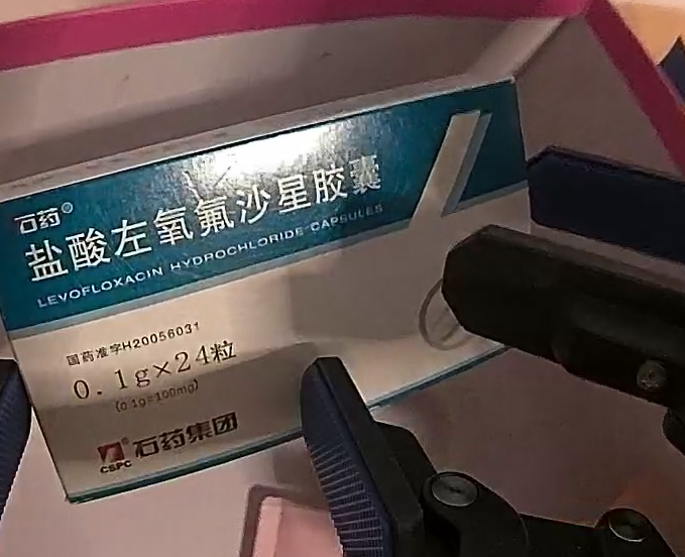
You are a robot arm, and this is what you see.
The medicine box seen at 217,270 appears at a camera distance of 0.11 meters.
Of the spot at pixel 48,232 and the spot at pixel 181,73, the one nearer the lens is the spot at pixel 48,232.
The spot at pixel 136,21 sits 0.12 meters from the camera.
